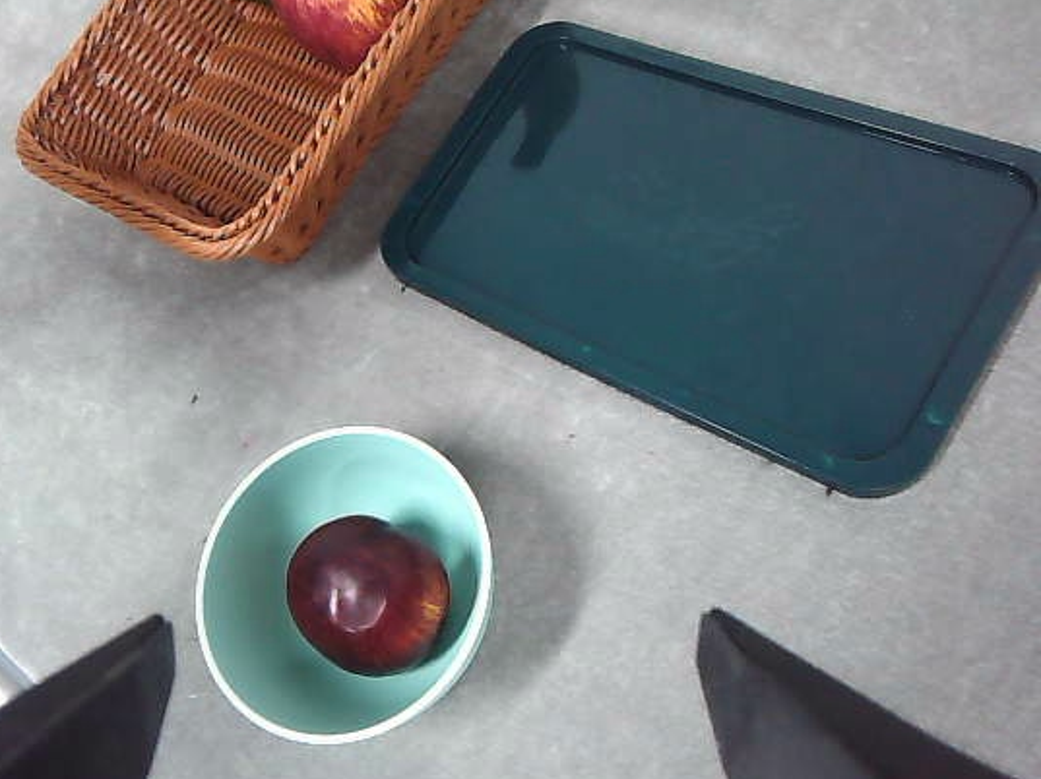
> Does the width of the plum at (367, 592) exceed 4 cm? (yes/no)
yes
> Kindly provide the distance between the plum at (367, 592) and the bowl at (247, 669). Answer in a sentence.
Going straight from the plum at (367, 592) to the bowl at (247, 669) covers 6.7 cm.
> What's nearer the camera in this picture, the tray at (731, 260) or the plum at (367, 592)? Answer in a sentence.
Between the tray at (731, 260) and the plum at (367, 592), the one closer to the camera is the plum.
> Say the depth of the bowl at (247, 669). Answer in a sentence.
The bowl at (247, 669) appears at a camera distance of 35.2 cm.
